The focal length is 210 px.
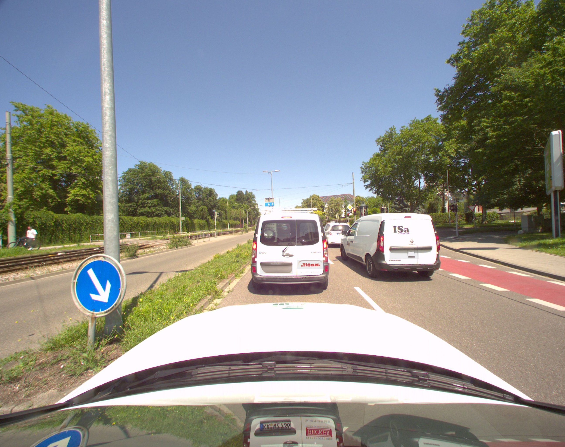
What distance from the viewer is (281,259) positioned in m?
4.53

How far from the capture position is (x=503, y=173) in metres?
15.8

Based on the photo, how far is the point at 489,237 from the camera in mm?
16176

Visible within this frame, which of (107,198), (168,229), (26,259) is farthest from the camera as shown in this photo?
(168,229)

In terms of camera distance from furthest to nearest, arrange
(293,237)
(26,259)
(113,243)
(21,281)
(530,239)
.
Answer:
(113,243) → (530,239) → (26,259) → (21,281) → (293,237)

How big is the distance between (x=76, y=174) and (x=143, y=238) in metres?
10.1

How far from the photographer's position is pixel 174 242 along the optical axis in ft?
47.9

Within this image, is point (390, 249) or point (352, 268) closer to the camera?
point (390, 249)

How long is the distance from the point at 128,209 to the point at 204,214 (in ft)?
55.1

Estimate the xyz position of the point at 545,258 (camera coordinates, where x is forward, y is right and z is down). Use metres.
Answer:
(7.44, 9.12, 1.24)

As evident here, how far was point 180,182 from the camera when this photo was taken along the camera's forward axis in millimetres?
43894

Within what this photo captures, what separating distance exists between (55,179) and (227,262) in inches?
1179

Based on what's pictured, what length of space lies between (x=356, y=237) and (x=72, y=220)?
27665 mm

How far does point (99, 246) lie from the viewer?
1844cm

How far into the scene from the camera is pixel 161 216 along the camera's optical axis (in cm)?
4084

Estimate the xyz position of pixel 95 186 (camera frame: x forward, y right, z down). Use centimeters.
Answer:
(2427, -2188, -408)

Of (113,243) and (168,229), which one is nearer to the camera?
(113,243)

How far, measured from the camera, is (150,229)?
3326cm

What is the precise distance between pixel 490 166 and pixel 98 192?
37.6 m

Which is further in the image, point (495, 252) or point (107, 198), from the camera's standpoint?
point (107, 198)

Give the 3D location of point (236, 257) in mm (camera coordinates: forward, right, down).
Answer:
(8533, -2024, 1387)

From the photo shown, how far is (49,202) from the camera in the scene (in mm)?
23854

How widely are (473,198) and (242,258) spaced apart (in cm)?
2446
